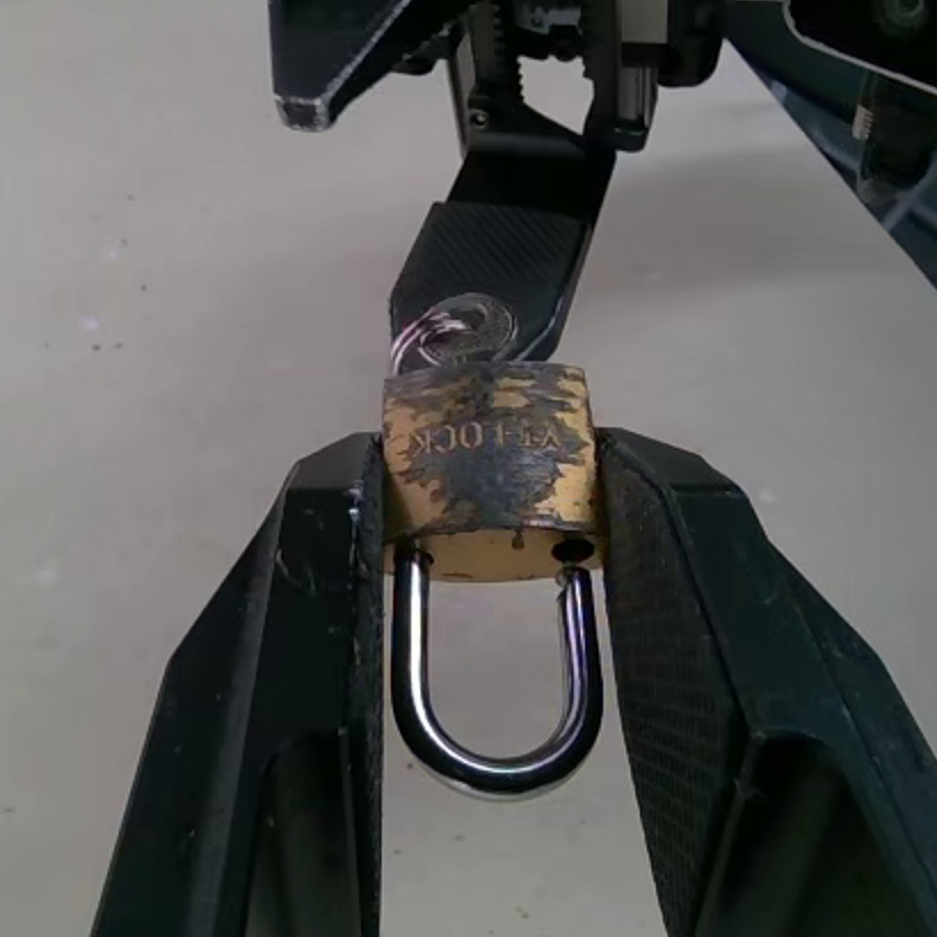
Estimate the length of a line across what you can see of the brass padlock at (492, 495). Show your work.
Actual size: about 2.4 cm
Edge pixels: (485, 365), (497, 580)
Size in pixels = sqrt((497 - 485)^2 + (580 - 365)^2) = 215 px
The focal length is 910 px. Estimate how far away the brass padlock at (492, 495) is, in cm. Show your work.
Distance from the camera = focal length * actual size / size in pixels = 910 * 2.4 / 215 = 10.2 cm
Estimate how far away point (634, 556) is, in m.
0.083
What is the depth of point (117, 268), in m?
0.299
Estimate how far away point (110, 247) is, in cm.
30.7
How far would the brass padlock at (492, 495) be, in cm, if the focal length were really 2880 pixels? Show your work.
Distance from the camera = focal length * actual size / size in pixels = 2880 * 2.4 / 215 = 32.1 cm
